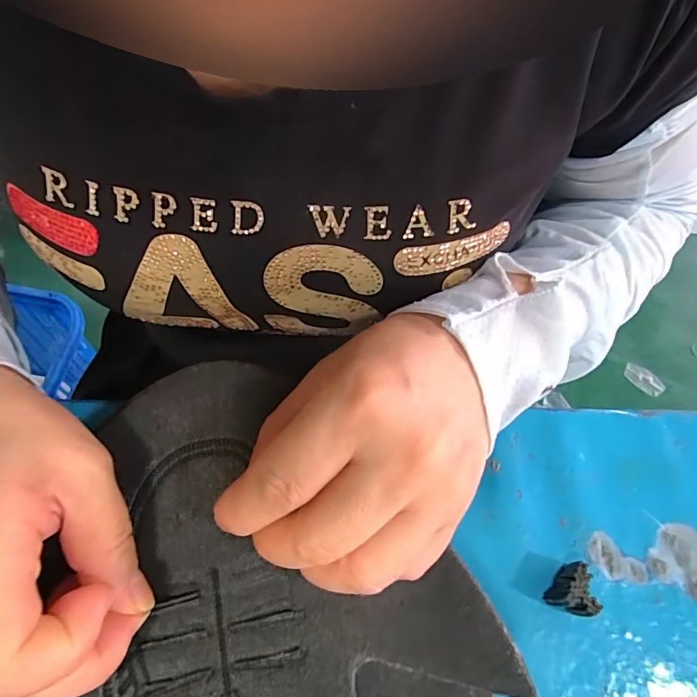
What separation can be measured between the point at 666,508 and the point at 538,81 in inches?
8.95

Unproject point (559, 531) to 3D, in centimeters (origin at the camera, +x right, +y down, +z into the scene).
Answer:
(11.3, 9.8, 24.6)

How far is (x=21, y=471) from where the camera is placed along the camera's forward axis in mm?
140

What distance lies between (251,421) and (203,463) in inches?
1.12

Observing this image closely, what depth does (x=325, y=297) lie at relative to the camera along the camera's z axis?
21.7 centimetres

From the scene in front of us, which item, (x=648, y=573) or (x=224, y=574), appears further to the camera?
(x=648, y=573)

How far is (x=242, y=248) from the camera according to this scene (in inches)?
7.99

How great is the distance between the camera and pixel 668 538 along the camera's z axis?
245 millimetres

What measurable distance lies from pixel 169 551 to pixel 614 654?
0.218m

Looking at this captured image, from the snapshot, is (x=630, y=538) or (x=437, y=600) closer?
(x=437, y=600)

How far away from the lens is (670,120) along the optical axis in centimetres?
22.7

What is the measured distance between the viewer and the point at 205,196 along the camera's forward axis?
192 millimetres

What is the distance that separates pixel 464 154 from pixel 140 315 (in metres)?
0.171

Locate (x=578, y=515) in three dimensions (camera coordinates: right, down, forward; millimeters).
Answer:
(125, 91, 250)

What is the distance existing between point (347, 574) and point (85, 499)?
0.314 feet

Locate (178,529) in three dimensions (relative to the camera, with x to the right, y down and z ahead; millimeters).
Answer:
(-72, 76, 188)

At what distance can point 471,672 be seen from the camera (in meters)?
0.164

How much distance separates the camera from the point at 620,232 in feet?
0.798

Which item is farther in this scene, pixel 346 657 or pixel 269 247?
pixel 269 247

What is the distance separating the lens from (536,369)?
20.4 centimetres

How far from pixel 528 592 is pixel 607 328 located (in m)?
0.141
